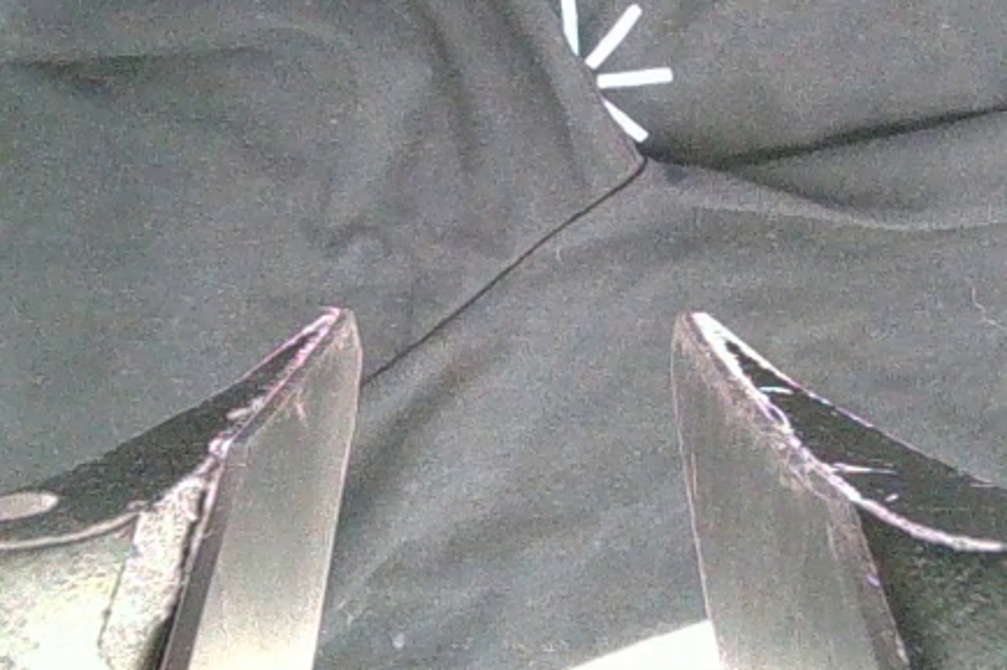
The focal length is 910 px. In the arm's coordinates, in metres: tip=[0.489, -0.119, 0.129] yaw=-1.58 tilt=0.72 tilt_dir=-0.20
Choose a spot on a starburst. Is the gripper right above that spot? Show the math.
Starburst: pixel (609, 79)
Where the gripper would land: (454, 226)
Offset right in the image ~ 0.043 m
Offset up in the image ~ 0.039 m
Image right, in the arm's axes = (cos(yaw), sin(yaw)) = (cos(-1.58), sin(-1.58)) = (-0.009, -1.000)
Image up, in the arm's axes = (-sin(yaw), cos(yaw)) = (1.000, -0.009)
Move = offset right * image right + offset up * image up = 0.043 * (-0.009, -1.000) + 0.039 * (1.000, -0.009) = (0.039, -0.043) m
New position = tip + move = (0.489, -0.119) + (0.039, -0.043) = (0.528, -0.162) m
Distance to move = sqrt(0.039**2 + (-0.043)**2) = 0.058 m
Lined up (within 0.02 m)? 0.058 >= 0.02, so no
